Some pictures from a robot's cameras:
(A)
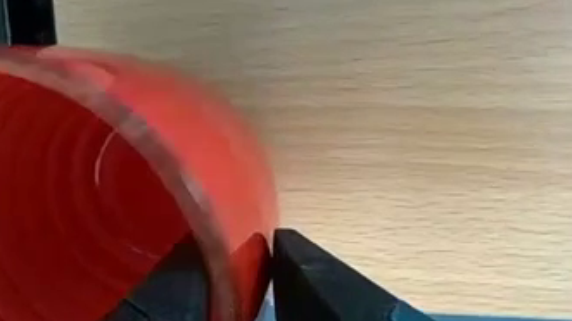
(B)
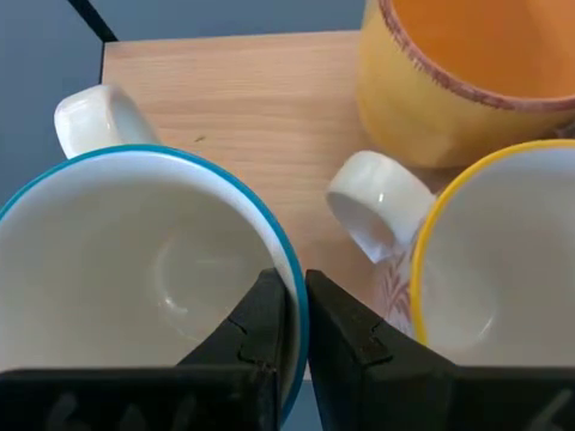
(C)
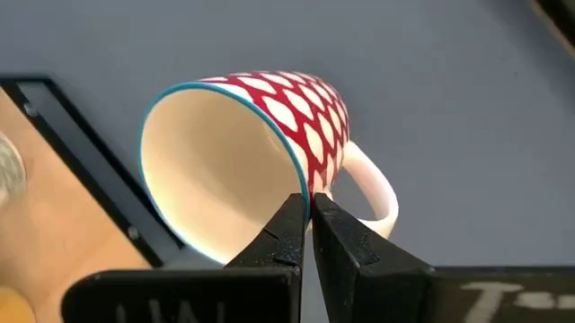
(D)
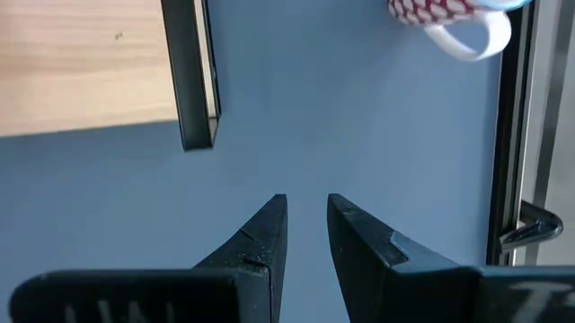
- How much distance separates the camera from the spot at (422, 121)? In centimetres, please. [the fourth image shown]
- 33.0 cm
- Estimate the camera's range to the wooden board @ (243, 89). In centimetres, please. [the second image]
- 22.1 cm
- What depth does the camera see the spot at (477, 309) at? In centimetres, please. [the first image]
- 19.3 cm
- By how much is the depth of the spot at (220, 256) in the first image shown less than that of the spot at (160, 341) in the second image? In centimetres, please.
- 4.5 cm
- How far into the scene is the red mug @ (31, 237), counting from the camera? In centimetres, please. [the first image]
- 14.1 cm
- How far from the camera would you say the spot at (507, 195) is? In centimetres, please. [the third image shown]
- 20.7 cm
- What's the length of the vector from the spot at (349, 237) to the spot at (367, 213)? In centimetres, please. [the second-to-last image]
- 17.4 cm
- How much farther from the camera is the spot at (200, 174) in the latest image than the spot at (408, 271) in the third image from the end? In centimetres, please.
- 19.5 cm
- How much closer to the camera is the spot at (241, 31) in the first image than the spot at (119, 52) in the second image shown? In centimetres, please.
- 4.4 cm
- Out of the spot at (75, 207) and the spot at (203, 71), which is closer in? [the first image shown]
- The spot at (75, 207)
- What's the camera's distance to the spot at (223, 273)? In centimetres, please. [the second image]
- 13.7 cm
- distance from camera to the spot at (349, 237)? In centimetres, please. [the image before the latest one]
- 7.2 cm
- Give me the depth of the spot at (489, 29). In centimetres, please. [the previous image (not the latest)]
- 18.9 cm
